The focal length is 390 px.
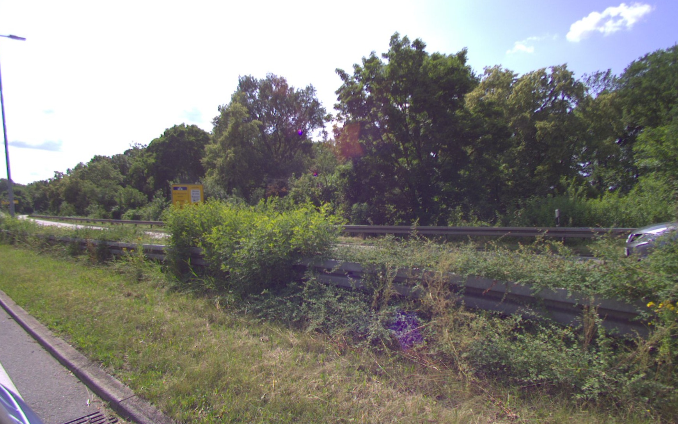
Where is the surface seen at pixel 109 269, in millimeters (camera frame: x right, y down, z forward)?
(-5007, 1230, 8337)

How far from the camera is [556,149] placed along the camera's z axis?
3028 cm

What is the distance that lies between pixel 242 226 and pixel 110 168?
86.0m

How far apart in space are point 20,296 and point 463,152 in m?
15.7

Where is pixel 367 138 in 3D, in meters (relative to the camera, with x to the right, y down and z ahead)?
(1.52, -3.87, 21.06)

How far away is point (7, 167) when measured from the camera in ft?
62.5

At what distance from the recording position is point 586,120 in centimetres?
3164

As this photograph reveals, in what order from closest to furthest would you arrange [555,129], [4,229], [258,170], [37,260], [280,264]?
[280,264] < [37,260] < [4,229] < [555,129] < [258,170]

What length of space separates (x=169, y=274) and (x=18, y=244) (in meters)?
13.1

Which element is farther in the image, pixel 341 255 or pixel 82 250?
pixel 82 250

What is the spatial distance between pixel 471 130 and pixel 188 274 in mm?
13842

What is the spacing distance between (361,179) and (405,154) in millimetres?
2961

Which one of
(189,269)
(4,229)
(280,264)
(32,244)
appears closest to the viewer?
(280,264)

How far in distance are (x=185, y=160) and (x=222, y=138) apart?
26586 millimetres

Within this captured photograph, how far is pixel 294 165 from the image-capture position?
41.3 m

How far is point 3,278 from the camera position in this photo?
28.6 feet

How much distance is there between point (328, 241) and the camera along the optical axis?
4.96 metres

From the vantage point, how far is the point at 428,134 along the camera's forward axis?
1682 cm

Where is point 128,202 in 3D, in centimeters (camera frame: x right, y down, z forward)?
(-2981, -136, 5435)

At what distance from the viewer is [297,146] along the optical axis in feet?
149

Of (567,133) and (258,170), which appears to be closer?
(567,133)

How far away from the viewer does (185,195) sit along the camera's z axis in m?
31.8

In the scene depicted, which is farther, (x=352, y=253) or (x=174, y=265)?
(x=174, y=265)
